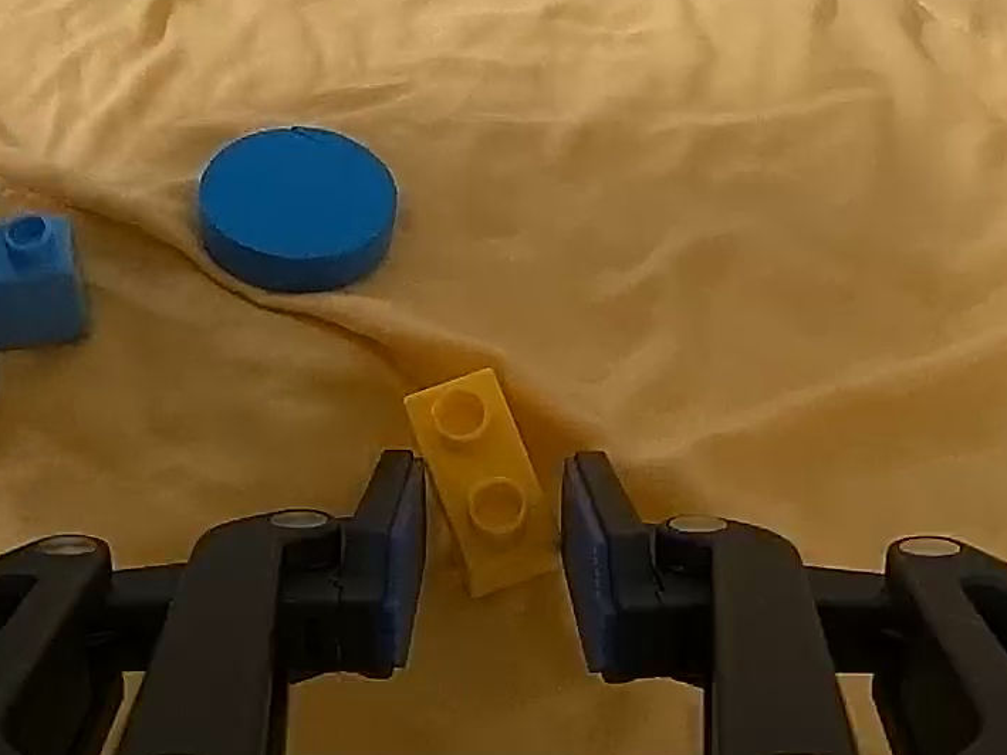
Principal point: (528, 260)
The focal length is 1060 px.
Along the camera axes (x forward, y right, z up), how far is the blue disc from the camera in each direction? Give signed values in cm.
(20.3, -3.9, 0.6)
